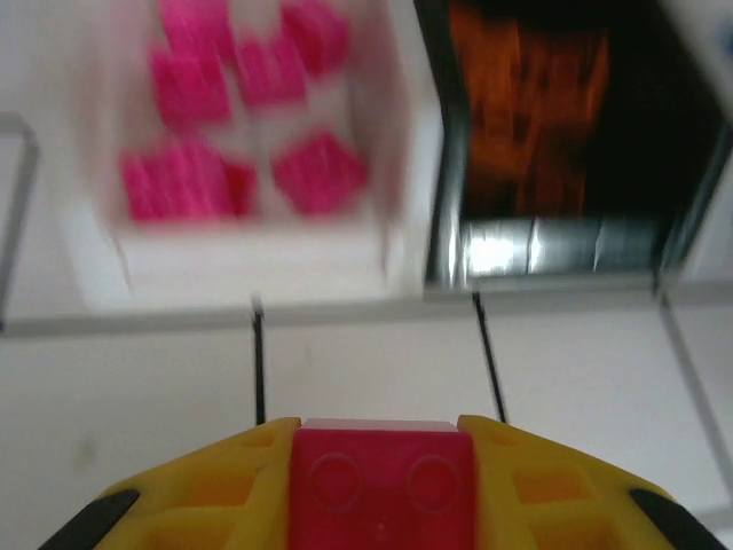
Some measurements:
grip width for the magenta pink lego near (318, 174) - 3 cm.
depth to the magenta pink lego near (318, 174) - 20 cm.
